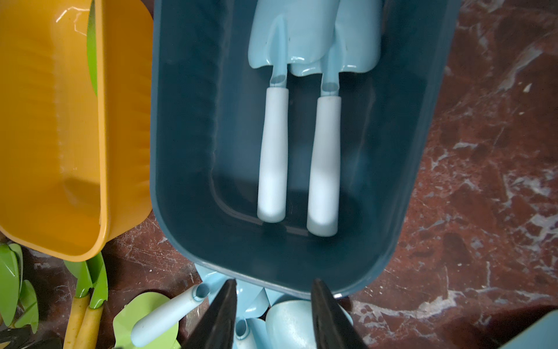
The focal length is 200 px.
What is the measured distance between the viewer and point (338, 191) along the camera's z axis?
0.155 metres

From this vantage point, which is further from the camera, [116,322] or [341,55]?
[116,322]

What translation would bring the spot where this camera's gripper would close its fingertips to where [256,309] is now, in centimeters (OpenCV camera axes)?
(-1.8, 7.2, 9.6)

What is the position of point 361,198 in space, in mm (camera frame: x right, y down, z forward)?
(71, 17, 160)

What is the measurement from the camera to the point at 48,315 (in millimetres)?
311

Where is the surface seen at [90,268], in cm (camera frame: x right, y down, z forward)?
(-23.5, 11.1, 25.1)

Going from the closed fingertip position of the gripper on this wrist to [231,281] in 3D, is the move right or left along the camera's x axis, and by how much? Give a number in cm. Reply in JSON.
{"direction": "left", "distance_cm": 2.0}

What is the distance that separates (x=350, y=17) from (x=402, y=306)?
22.4 centimetres

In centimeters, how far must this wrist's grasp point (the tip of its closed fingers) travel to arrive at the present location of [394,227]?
7.0

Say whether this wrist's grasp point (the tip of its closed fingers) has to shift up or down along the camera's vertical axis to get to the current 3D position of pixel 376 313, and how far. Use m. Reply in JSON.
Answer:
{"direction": "down", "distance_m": 0.070}

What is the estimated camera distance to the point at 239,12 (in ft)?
0.569

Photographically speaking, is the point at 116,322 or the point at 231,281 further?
the point at 116,322

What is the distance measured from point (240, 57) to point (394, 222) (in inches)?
6.81

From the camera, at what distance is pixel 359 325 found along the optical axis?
0.188m

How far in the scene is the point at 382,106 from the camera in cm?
14.8

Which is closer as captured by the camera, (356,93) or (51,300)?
(356,93)

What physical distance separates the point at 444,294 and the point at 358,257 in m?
0.106

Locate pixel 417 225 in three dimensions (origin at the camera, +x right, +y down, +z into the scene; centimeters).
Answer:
(12.2, 3.9, 16.5)

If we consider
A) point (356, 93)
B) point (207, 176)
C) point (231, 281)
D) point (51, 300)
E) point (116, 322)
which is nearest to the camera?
point (231, 281)

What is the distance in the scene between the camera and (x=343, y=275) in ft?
0.419

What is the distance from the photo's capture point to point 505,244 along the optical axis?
0.499 ft

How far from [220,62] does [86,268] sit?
0.959 ft

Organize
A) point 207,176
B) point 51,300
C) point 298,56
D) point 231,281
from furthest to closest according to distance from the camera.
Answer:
point 51,300, point 207,176, point 298,56, point 231,281

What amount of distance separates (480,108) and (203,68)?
219 mm

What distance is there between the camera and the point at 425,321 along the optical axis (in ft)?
0.570

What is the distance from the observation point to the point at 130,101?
0.173 m
